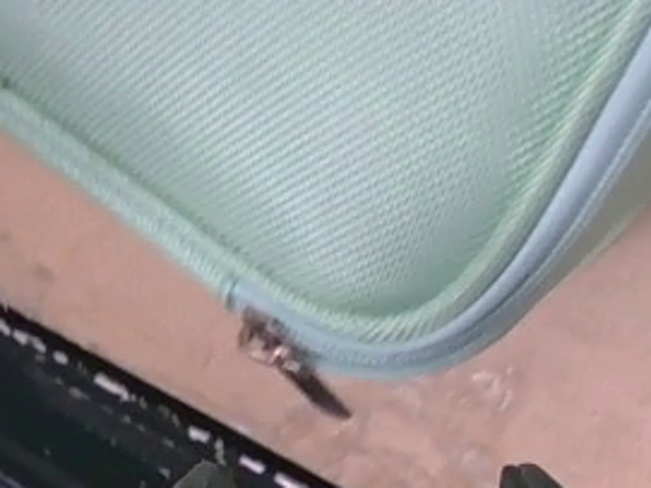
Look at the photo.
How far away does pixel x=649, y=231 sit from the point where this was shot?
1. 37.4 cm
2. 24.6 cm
2. 24.6 cm
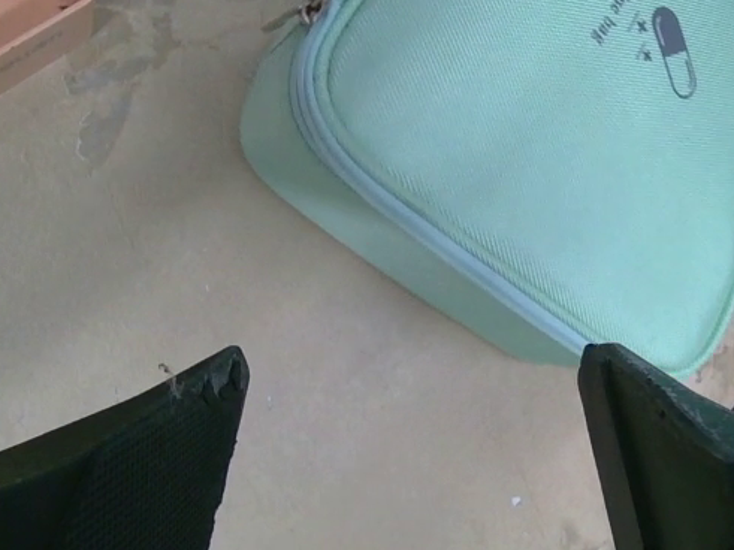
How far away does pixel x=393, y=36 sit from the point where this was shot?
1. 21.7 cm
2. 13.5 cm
1. 21.7 cm
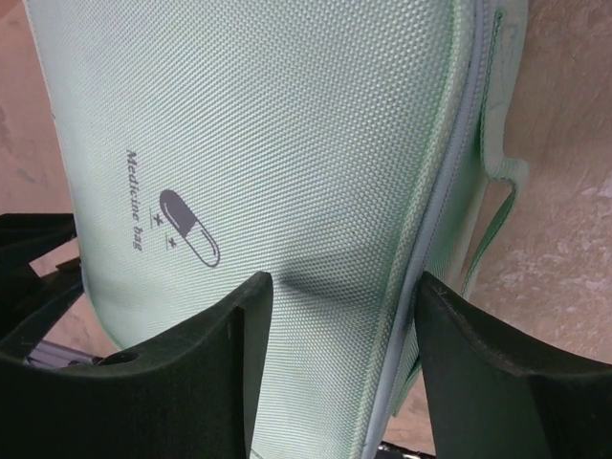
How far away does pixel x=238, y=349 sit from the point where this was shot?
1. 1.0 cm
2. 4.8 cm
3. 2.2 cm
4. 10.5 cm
4. 10.5 cm
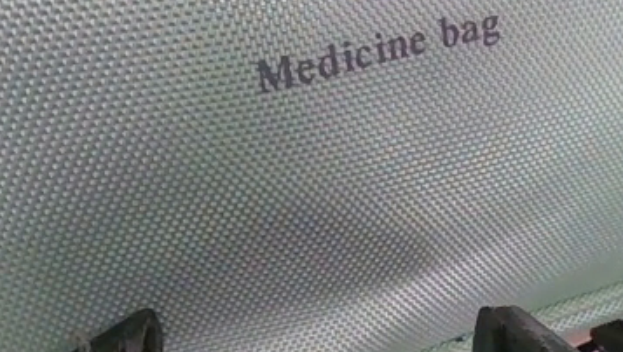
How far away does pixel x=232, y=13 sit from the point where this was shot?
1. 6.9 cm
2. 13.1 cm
2. 13.1 cm
